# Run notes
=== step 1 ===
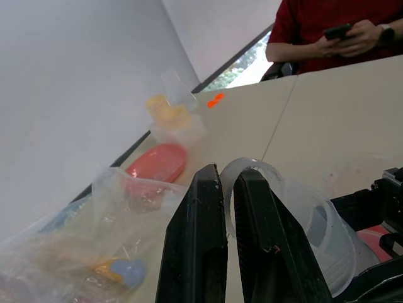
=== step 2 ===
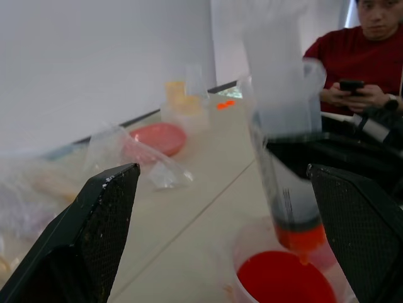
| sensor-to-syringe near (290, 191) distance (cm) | 15.2 |
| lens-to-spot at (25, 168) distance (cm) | 39.8 |
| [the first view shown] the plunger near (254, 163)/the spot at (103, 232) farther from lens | spot at (103, 232) |
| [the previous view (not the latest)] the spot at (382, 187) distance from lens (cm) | 13.7 |
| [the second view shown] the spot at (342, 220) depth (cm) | 7.8 |
